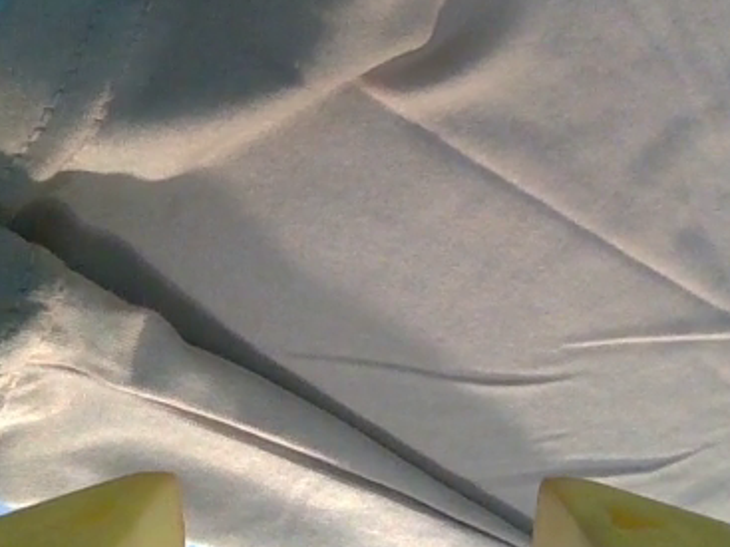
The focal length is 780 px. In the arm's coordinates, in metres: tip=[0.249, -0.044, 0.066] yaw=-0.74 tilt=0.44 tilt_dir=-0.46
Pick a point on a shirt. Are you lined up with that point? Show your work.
Shirt: at (506, 156)
Going straight down, the gripper lands at: (231, 324)
Error right in the image ≈ 0.056 m
Error up in the image ≈ 0.026 m
Image right, in the arm's axes = (cos(yaw), sin(yaw)) = (cos(-0.74), sin(-0.74)) = (0.738, -0.674)
Image up, in the arm's axes = (-sin(yaw), cos(yaw)) = (0.674, 0.738)
Move = error right * image right + error up * image up = 0.056 * (0.738, -0.674) + 0.026 * (0.674, 0.738) = (0.059, -0.019) m
New position = tip + move = (0.249, -0.044) + (0.059, -0.019) = (0.308, -0.063) m
Distance to move = sqrt(0.059^2 + (-0.019)^2) = 0.062 m
Lined up (within 0.02 m)? 0.062 >= 0.02, so no
